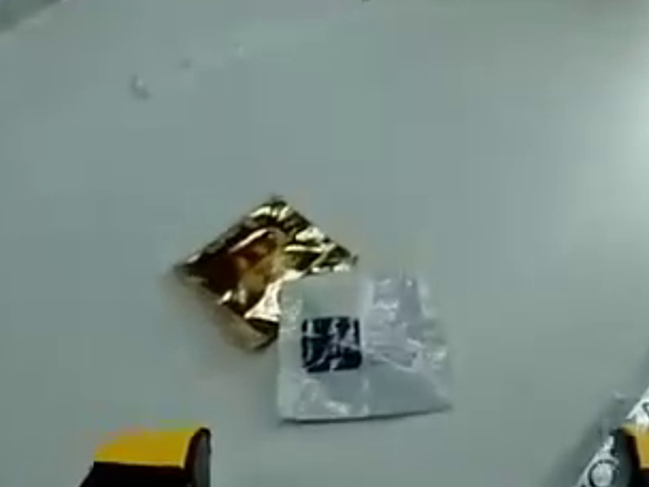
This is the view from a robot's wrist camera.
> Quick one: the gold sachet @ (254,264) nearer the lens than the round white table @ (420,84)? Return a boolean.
true
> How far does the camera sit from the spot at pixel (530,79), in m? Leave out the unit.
0.289
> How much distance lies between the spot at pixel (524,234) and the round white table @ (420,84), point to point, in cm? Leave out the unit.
14.6
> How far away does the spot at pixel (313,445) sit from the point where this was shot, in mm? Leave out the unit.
148
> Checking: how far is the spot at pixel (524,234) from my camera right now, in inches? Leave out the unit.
7.7
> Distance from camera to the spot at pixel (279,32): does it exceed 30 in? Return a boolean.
false
